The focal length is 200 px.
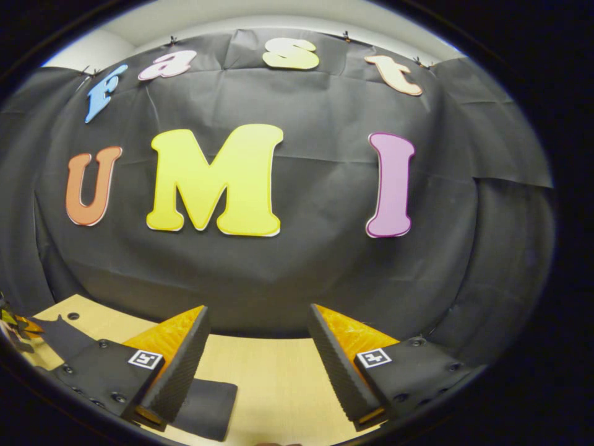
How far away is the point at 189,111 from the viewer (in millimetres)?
428

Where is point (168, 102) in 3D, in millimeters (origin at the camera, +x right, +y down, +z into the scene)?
(-369, -437, 408)

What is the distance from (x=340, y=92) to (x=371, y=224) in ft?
1.585

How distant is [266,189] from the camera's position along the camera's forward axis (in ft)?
1.547

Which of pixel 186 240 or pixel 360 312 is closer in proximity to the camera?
pixel 186 240

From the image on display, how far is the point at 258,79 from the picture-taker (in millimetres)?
470

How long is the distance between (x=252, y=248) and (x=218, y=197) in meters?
0.167

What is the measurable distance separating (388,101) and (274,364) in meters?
0.970

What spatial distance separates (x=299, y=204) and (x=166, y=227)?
357mm

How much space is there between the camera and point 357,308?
0.546 m

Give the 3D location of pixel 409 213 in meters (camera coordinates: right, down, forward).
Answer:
(0.329, -0.033, 0.510)

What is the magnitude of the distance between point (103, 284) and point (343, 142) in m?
0.937

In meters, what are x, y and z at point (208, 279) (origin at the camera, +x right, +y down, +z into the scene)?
(-0.227, 0.171, 0.463)

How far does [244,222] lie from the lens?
1.537 ft

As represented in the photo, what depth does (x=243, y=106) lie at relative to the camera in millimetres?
459

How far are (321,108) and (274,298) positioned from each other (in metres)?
0.627

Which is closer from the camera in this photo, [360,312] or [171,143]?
[171,143]

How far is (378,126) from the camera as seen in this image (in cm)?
50.4

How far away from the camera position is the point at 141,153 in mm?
414

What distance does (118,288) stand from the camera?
1.372 ft
